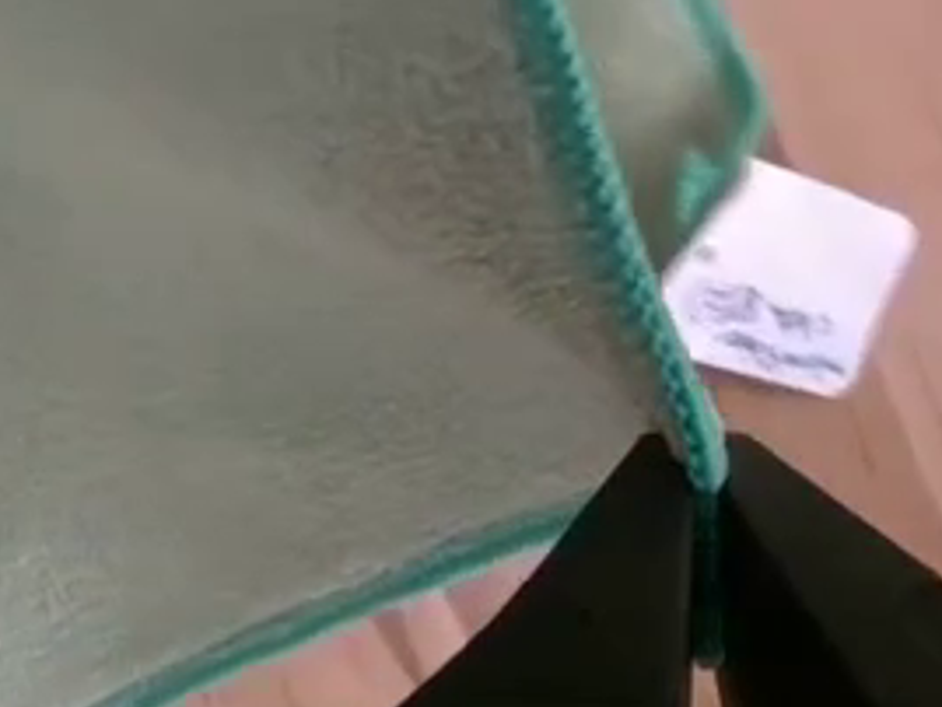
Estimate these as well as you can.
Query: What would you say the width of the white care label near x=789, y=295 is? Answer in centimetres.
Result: 3.7 centimetres
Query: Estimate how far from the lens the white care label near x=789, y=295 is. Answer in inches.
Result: 8.0 inches
